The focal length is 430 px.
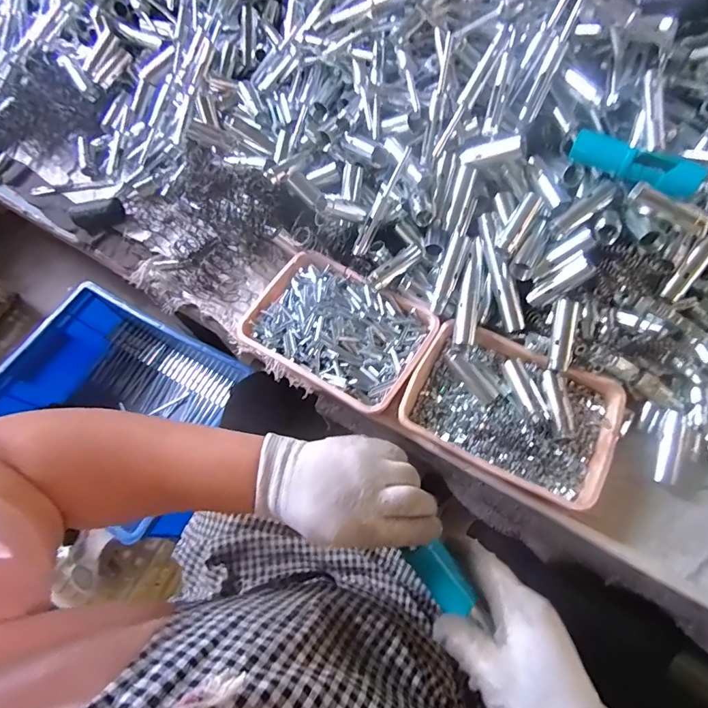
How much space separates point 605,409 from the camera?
430 millimetres

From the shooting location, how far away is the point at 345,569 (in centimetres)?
54.1

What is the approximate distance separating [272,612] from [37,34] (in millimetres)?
926

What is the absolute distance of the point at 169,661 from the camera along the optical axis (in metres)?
0.256

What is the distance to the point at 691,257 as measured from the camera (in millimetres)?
399

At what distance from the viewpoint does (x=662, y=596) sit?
384mm

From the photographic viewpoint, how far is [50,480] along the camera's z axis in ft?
1.023

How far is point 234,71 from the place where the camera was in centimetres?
62.6

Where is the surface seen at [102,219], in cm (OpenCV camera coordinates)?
(-35.4, -19.4, 64.5)

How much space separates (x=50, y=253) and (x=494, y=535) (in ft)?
4.716

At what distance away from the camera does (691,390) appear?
0.418 metres

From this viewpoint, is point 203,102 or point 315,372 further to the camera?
point 203,102

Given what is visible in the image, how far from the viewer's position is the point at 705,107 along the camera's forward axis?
0.389 m

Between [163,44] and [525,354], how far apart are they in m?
0.699

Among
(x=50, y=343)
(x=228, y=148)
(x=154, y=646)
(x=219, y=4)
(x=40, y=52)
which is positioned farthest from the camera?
(x=50, y=343)

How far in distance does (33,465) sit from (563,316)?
17.89 inches

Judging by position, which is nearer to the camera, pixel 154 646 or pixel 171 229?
pixel 154 646

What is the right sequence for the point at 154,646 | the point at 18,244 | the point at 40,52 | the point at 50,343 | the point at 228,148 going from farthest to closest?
the point at 18,244, the point at 50,343, the point at 40,52, the point at 228,148, the point at 154,646

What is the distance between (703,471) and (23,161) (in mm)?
1030

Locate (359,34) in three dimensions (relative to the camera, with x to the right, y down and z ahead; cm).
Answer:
(0.9, -37.0, 48.9)

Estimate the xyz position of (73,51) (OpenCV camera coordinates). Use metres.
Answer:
(-0.432, -0.474, 0.701)

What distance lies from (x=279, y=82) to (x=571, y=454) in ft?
1.922

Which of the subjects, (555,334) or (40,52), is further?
(40,52)
